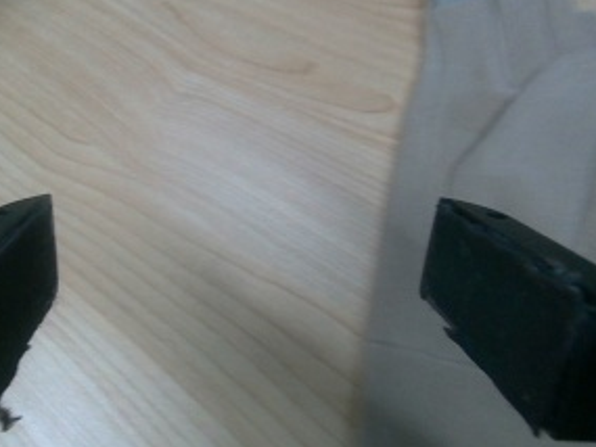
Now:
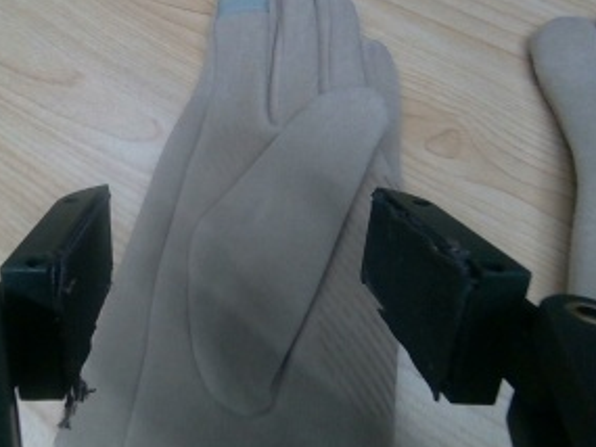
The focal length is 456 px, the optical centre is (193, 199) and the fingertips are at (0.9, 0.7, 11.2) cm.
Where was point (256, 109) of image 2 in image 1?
[490, 75]
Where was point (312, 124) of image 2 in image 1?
[551, 83]
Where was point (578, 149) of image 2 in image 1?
out of view
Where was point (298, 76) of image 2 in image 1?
[526, 45]
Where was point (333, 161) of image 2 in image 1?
[577, 112]
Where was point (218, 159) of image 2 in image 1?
[461, 120]
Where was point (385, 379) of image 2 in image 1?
out of view
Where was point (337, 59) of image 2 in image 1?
[561, 28]
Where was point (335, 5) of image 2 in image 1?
out of view
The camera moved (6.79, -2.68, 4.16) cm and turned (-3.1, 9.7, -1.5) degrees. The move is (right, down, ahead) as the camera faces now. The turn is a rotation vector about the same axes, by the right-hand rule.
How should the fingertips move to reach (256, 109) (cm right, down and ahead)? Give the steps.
Match in image 1: (490, 75)
Lens distortion: small
Without the rotation = (490, 75) rotated by (3.1, -9.7, 1.5) degrees = (397, 67)
Parallax in x = 397 - 256 = 141 px
Pixels from centre = 397 - 193 = 204 px
Depth = (focal length · move right - pixels from centre · move ahead) / parallax = (456 · 6.79 - 204 · 4.16) / 141 = (3096.24 - 848.64) / 141 = 2247.6 / 141 = 15.9 cm
Right of the camera = (x - centre x) · depth / focal length = (256 - 193) · 15.9 / 456 = 2.2 cm
Down from the camera = (y - centre y) · depth / focal length = (109 - 199) · 15.9 / 456 = -3.1 cm
From the fingertips = (right, down, depth) - fingertips = (2.2, -3.1, 15.9) - (0.9, 0.7, 11.2) = (1.3, -3.8, 4.7) cm
Is that point where the fingertips would close? no
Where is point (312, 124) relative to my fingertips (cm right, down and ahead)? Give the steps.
Match in image 1: (551, 83)
Lens distortion: small
Without the rotation = (551, 83) rotated by (3.1, -9.7, 1.5) degrees = (447, 78)
Parallax in x = 447 - 312 = 135 px
Pixels from centre = 447 - 193 = 254 px
Depth = (focal length · move right - pixels from centre · move ahead) / parallax = (456 · 6.79 - 254 · 4.16) / 135 = (3096.24 - 1056.64) / 135 = 2039.6 / 135 = 15.1 cm
Right of the camera = (x - centre x) · depth / focal length = (312 - 193) · 15.1 / 456 = 3.9 cm
Down from the camera = (y - centre y) · depth / focal length = (124 - 199) · 15.1 / 456 = -2.5 cm
From the fingertips = (right, down, depth) - fingertips = (3.9, -2.5, 15.1) - (0.9, 0.7, 11.2) = (3.0, -3.2, 3.9) cm
Is that point where the fingertips would close? no
